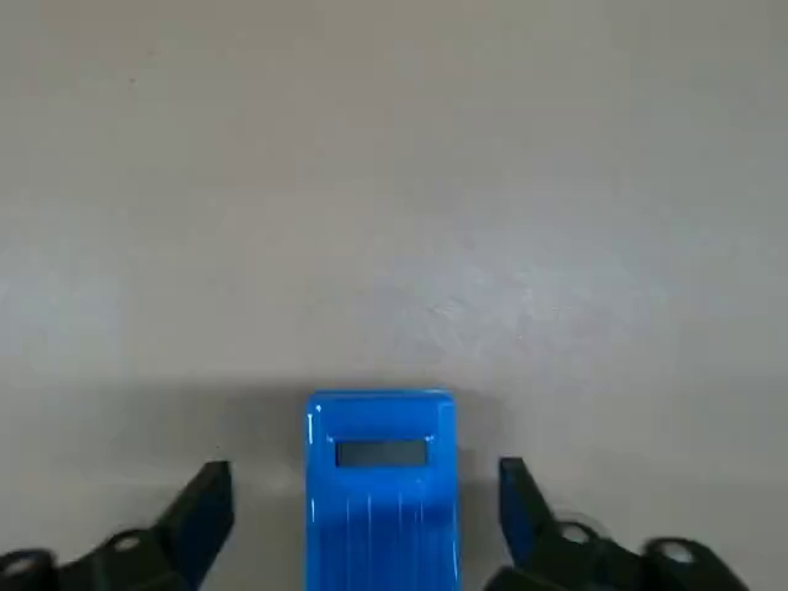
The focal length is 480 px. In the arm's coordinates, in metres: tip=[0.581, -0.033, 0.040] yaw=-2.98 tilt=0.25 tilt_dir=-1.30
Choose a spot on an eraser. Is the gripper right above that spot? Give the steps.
Eraser: pixel (383, 493)
Where the gripper would land: (369, 464)
Error right in the picture ~ 0.005 m
Error up in the picture ~ -0.009 m
Picture right, in the arm's axes = (cos(yaw), sin(yaw)) = (cos(-2.98), sin(-2.98)) = (-0.987, -0.161)
Picture up, in the arm's axes = (-sin(yaw), cos(yaw)) = (0.161, -0.987)
Move = error right * picture right + error up * picture up = 0.005 * (-0.987, -0.161) + (-0.009) * (0.161, -0.987) = (-0.006, 0.008) m
Goal = tip + move = (0.581, -0.033) + (-0.006, 0.008) = (0.575, -0.025) m
Length of the move = sqrt((-0.006)**2 + 0.008**2) = 0.010 m
Lined up (within 0.02 m)? 0.010 < 0.02, so yes
